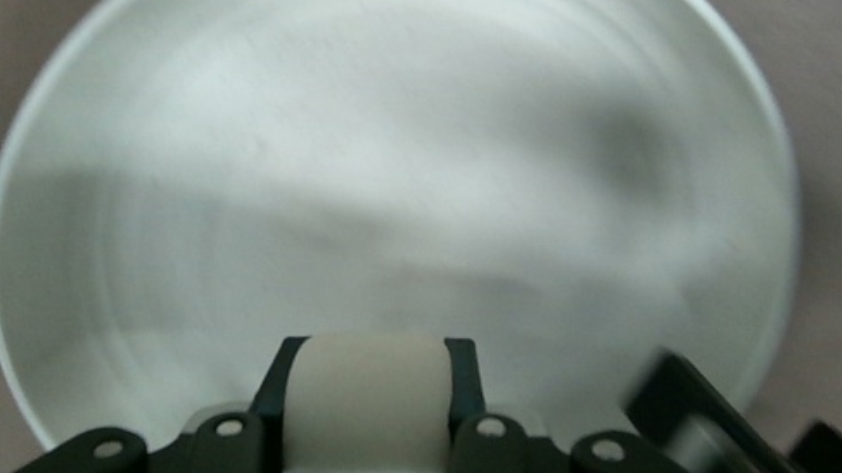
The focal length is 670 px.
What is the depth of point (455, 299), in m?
0.175
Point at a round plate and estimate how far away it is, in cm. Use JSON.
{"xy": [434, 109], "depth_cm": 15.9}
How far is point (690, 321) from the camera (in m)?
0.184
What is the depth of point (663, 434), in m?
0.156
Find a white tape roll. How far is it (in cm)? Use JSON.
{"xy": [369, 397], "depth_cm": 11.9}
